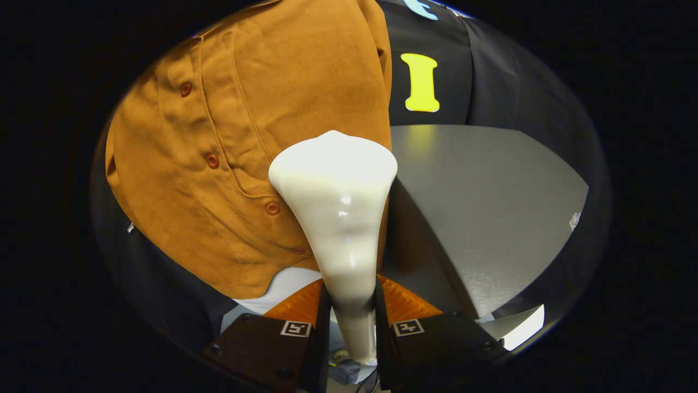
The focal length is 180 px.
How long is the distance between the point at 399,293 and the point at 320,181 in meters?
0.10

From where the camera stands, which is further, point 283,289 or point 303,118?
point 283,289

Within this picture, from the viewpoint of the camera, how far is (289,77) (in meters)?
0.10

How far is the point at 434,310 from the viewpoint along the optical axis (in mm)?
75

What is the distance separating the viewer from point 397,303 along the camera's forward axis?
0.09 m

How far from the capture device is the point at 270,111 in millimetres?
113

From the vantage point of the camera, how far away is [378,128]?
5.55 inches

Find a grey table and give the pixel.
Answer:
[491, 207]

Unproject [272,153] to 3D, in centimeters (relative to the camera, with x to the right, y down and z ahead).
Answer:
(-6.6, -4.8, 13.1)

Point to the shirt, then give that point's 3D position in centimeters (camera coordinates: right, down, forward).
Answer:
(245,136), at (-8.8, -6.3, 11.7)

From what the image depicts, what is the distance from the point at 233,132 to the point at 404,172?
171 mm

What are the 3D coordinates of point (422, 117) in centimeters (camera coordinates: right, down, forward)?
(29.2, -41.7, 62.7)

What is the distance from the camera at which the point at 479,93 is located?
50.9 cm

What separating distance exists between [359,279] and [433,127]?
31.3 cm

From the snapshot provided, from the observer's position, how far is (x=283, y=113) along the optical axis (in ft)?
0.38

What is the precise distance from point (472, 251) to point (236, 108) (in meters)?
0.22

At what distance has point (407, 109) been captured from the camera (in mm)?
590

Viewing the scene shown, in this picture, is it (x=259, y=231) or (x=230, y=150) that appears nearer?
(x=230, y=150)

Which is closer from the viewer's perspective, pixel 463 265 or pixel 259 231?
pixel 463 265
